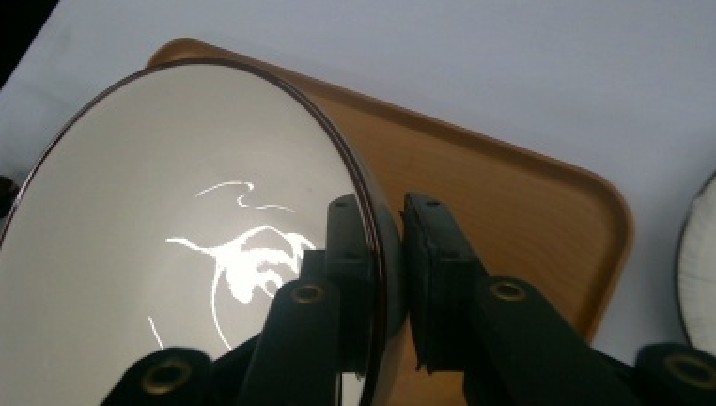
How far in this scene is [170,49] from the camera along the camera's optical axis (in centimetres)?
34.7

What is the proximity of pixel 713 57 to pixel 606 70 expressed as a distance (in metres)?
0.053

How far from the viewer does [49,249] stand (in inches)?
5.55

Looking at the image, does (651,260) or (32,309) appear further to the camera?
(651,260)

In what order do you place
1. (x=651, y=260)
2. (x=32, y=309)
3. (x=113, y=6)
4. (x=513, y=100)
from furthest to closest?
(x=113, y=6)
(x=513, y=100)
(x=651, y=260)
(x=32, y=309)

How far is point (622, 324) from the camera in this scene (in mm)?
216

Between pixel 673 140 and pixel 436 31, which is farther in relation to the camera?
pixel 436 31

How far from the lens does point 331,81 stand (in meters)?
0.306

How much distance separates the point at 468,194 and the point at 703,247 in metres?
0.114

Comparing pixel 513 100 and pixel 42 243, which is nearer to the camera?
pixel 42 243

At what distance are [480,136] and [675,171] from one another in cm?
10.6

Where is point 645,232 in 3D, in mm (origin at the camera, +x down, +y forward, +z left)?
(16, 224, -156)

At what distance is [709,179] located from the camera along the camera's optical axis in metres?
0.194

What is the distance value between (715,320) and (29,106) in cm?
56.0

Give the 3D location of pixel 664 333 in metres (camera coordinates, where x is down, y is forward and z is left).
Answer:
(0.067, 0.211, -0.156)

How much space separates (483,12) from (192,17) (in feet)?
0.832

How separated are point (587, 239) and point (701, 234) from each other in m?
0.048

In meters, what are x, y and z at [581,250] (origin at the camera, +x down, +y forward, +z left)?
(0.026, 0.226, -0.123)

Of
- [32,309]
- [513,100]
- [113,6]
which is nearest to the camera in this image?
[32,309]

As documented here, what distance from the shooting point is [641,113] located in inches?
9.40

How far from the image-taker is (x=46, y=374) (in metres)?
0.127

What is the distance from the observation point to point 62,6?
427mm

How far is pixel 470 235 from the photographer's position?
0.806 feet
